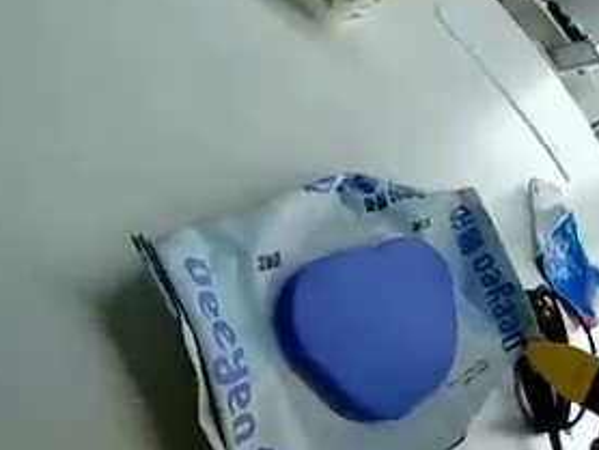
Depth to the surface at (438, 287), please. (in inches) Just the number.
8.3

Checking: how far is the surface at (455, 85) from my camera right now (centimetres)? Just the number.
39.4

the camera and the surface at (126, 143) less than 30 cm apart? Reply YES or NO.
YES.

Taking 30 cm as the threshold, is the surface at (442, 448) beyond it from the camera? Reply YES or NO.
NO.

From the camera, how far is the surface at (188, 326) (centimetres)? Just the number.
12.8

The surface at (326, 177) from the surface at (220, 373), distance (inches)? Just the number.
4.5

